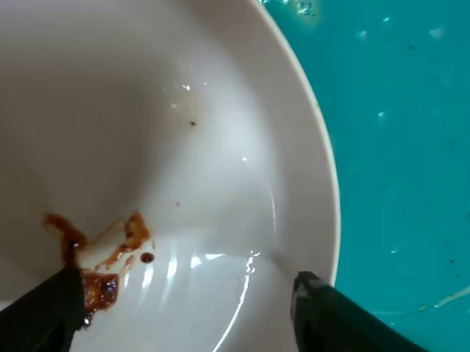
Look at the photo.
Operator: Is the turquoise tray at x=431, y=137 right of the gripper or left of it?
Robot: right
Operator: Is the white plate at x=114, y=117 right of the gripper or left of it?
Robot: left
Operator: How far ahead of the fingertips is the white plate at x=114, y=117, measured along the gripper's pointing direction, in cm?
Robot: Around 1.7 cm to go.
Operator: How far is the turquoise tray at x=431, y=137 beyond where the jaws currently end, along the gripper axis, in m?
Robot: 0.034 m in the pointing direction.
